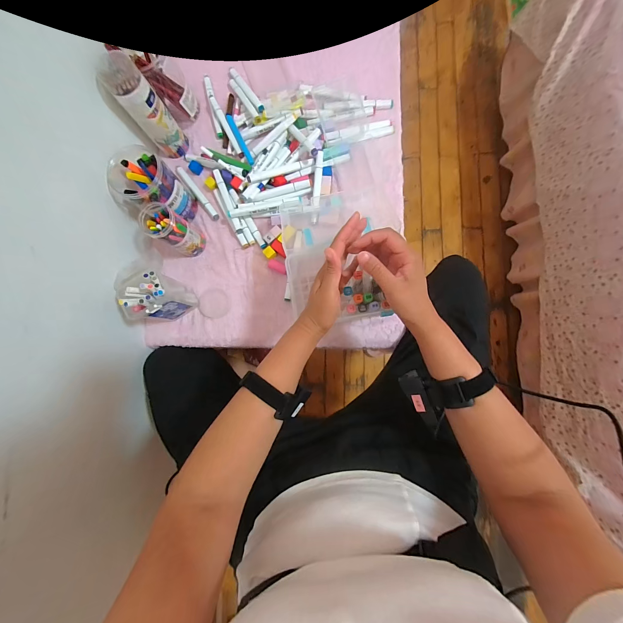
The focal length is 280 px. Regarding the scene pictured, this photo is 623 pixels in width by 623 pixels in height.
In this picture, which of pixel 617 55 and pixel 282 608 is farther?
pixel 617 55

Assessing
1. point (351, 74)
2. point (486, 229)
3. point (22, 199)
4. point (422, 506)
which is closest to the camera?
point (422, 506)

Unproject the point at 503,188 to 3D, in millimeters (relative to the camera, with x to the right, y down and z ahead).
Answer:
(729, -468, 1047)

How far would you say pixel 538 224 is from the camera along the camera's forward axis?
820 millimetres

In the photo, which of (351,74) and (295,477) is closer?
(295,477)

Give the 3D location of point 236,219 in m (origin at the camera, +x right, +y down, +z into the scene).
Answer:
(-0.159, -0.194, 0.581)

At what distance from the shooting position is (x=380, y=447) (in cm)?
40.1

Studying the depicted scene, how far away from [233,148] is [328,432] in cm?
61.8

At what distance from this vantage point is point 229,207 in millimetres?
577

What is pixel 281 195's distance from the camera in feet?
1.888

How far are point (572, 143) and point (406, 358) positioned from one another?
2.535 feet

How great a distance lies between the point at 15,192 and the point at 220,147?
1.239ft

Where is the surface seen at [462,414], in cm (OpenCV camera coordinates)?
(18.0, 12.3, 32.8)

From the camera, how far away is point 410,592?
7.79 inches

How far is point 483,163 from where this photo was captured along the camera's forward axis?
107.6 cm

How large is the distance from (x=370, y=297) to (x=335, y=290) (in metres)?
0.085

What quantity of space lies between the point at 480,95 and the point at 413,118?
0.296 m

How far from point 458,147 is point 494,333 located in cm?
75.2

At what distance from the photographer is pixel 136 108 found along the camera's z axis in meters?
0.506

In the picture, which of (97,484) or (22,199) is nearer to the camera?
(22,199)

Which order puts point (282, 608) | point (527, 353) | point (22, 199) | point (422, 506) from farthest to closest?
point (527, 353) → point (22, 199) → point (422, 506) → point (282, 608)

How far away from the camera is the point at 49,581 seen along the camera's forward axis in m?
0.403

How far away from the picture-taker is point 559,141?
765 millimetres
